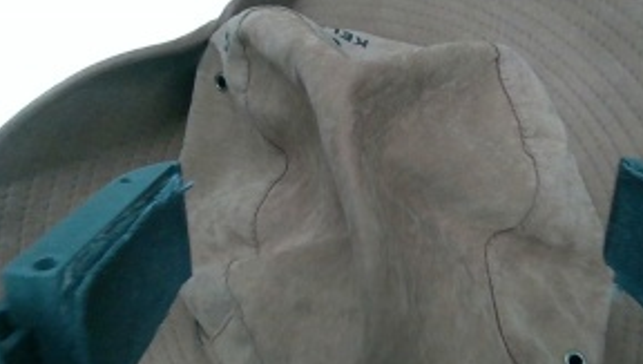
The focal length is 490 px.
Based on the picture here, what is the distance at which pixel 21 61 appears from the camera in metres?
0.316

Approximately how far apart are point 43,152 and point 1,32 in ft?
0.533

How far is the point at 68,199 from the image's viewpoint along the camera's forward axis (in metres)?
0.231

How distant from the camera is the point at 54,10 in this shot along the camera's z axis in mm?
323

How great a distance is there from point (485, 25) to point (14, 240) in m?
0.249

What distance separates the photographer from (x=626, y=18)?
0.220 metres

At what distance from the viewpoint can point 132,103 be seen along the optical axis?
22.8cm

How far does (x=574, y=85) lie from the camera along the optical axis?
0.235m

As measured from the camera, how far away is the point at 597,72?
22.9 cm

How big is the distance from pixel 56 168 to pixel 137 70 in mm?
60

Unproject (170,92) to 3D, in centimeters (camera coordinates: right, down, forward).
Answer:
(-7.2, -4.3, 23.4)

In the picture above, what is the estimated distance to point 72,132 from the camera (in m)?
0.220

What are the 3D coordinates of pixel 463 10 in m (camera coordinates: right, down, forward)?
(0.077, -0.093, 0.255)

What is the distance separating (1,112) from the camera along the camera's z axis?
0.308 metres

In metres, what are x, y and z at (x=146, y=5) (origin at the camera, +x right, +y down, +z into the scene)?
(-0.114, -0.115, 0.315)
